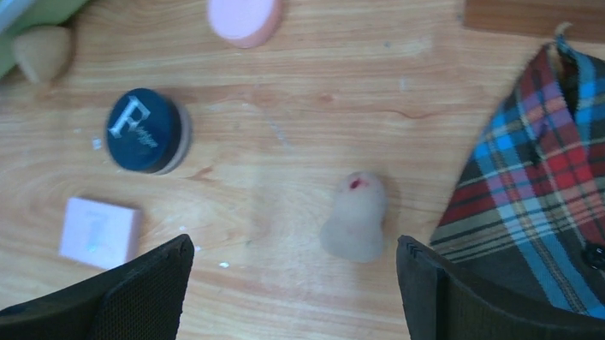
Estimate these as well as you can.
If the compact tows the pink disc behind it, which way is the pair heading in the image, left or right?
left
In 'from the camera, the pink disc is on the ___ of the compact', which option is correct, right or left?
right
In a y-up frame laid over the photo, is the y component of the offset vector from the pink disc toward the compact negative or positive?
negative
